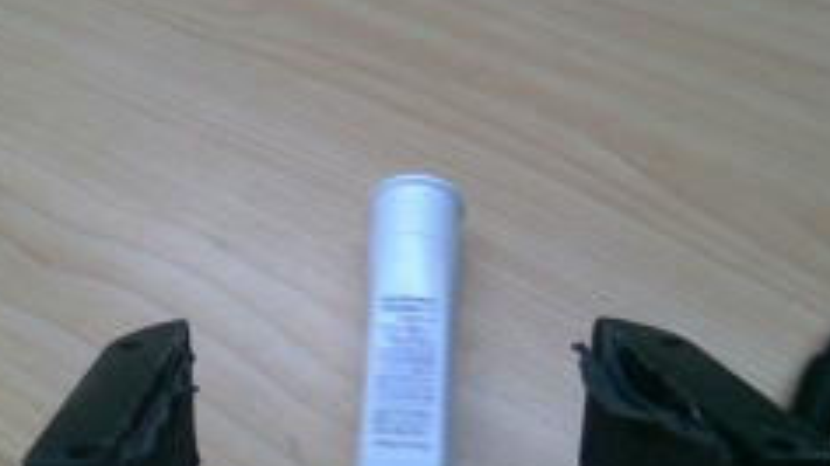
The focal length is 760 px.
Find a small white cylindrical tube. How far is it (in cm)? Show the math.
Pixel: (407, 355)
Edges: (365, 355), (449, 359)
Span in the image = sqrt((449 - 365)^2 + (359 - 355)^2) = 84 px
Real span ≈ 1.9 cm
Depth = focal length * real span / span in the image = 760 * 1.9 / 84 = 17.2 cm
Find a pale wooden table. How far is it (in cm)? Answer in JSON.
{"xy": [635, 57], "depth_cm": 25.5}
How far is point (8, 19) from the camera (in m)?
0.29
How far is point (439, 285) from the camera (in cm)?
18.3
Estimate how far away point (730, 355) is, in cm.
19.1
